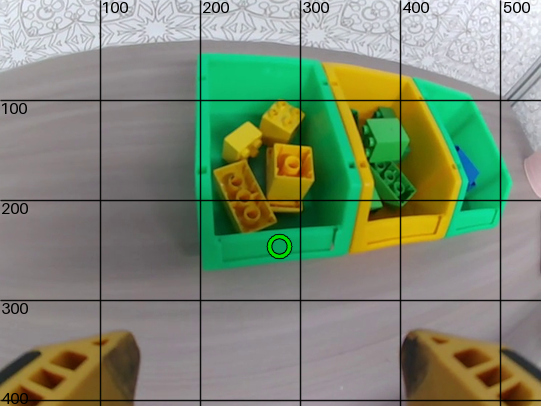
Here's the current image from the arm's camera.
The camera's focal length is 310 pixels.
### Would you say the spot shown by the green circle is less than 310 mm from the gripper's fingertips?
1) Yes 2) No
1

